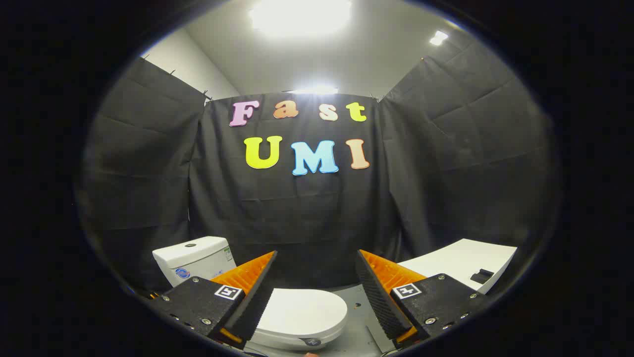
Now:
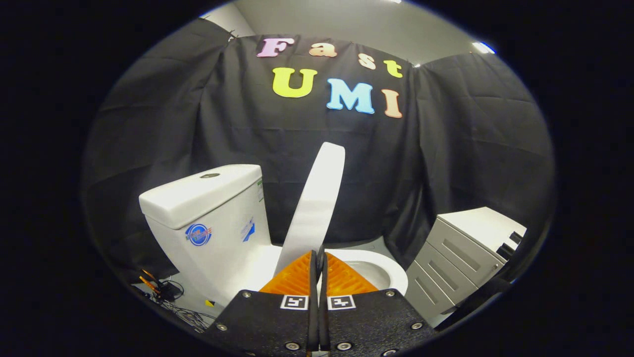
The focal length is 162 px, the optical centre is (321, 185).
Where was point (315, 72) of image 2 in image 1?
[280, 138]
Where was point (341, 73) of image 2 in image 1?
[304, 132]
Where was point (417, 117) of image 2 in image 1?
[385, 161]
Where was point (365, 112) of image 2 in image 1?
[329, 172]
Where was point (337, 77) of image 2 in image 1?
[299, 140]
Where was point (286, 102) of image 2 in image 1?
[259, 174]
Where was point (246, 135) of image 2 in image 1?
[229, 205]
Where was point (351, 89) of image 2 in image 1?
[314, 150]
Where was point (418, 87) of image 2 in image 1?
[384, 125]
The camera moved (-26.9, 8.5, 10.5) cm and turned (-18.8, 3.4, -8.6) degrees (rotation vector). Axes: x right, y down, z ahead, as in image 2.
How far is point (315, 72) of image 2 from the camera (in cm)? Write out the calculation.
In image 1: (280, 138)
Lens distortion: too large to triangulate
Depth by eye ≈ 93.5 cm
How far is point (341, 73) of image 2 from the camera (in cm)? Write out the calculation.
In image 1: (304, 132)
Lens distortion: too large to triangulate
Depth by eye ≈ 97.1 cm
